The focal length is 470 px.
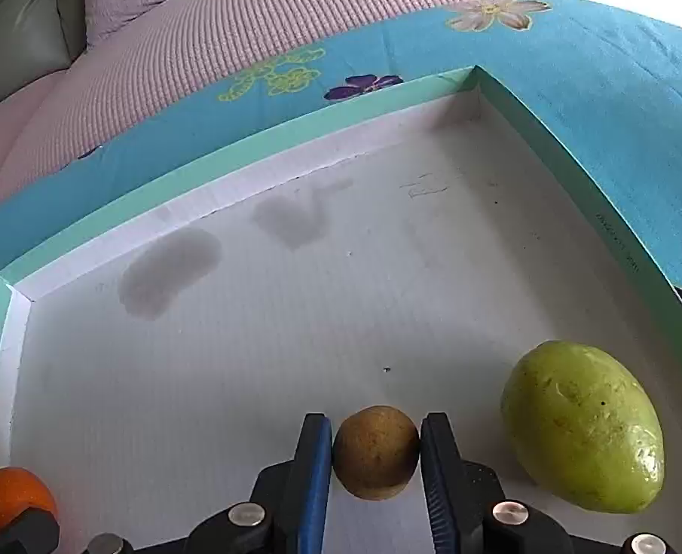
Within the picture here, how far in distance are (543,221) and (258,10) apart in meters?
0.382

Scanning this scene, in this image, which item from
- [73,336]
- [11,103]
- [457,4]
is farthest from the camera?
[11,103]

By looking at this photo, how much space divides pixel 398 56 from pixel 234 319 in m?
0.207

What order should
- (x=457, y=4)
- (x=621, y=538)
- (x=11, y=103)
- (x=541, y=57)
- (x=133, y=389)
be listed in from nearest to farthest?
(x=621, y=538)
(x=133, y=389)
(x=541, y=57)
(x=457, y=4)
(x=11, y=103)

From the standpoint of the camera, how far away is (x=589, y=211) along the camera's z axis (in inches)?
5.85

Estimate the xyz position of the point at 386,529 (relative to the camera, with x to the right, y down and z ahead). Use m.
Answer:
(0.013, 0.076, 0.124)

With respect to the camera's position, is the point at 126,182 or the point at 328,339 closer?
the point at 328,339

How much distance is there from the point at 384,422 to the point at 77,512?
0.469 feet

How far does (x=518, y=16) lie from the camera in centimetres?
28.4

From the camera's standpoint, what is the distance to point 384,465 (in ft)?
0.370

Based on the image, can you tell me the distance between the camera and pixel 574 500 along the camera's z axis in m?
0.096

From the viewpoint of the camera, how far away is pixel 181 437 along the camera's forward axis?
16.2 centimetres

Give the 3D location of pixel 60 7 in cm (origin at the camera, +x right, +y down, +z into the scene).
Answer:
(-59.9, -57.7, 72.2)

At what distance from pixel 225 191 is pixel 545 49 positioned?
21.4cm

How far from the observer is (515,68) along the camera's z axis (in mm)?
242

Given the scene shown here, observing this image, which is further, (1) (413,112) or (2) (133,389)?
(1) (413,112)

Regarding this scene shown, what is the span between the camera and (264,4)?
412 mm

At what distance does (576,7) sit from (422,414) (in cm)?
33.0

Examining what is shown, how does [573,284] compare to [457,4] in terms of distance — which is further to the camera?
[457,4]

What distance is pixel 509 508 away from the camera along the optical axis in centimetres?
7.2

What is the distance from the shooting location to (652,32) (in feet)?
0.782

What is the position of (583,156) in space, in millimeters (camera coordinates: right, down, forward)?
(111, -58, 187)

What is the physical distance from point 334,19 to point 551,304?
0.335 meters
